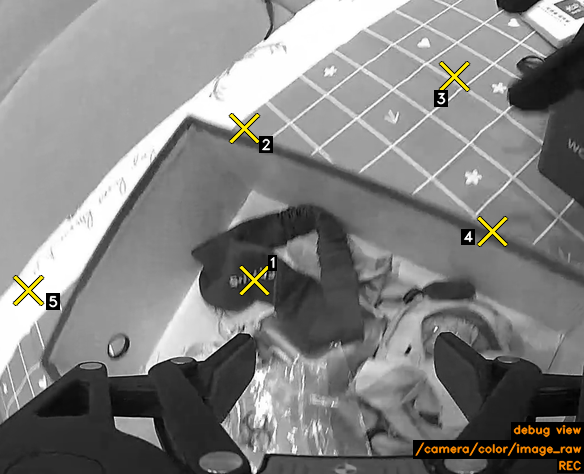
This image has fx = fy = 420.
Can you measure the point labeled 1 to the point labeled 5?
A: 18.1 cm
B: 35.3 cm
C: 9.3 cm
B
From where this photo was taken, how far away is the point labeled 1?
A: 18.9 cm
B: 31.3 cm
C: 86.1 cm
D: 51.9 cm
B
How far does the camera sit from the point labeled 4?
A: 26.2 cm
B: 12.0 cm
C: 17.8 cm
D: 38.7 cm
C
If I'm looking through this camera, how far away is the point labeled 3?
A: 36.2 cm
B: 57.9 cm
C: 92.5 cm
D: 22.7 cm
A
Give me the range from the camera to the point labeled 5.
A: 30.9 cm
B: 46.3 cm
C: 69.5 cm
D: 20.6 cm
B
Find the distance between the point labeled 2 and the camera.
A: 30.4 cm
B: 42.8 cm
B
